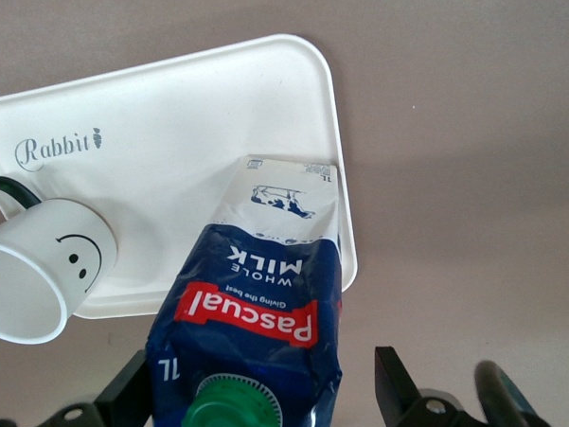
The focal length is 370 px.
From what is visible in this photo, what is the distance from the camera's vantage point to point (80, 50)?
0.276m

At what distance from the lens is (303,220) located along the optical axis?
0.204m

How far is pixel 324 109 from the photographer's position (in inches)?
10.63

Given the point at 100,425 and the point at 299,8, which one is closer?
the point at 100,425

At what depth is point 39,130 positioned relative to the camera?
0.303m

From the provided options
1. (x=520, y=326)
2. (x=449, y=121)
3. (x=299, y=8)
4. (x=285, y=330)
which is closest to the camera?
(x=285, y=330)

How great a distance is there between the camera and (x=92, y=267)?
0.993 ft

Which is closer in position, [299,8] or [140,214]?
[299,8]

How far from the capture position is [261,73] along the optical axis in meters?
0.264

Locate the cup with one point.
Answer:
[43,276]

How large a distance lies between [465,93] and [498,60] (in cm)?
2.8

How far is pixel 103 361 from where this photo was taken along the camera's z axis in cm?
42.5

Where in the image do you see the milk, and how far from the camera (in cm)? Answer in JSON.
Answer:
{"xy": [261, 294], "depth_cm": 14.8}

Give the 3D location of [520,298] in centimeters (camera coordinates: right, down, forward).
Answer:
(21.6, 7.8, 32.7)

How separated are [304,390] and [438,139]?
0.731ft

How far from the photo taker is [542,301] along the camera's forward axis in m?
0.326

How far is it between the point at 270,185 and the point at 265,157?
6.0 cm

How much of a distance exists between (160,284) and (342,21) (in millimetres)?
280

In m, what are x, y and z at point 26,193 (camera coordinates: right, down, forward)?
(-0.219, -0.017, 0.313)
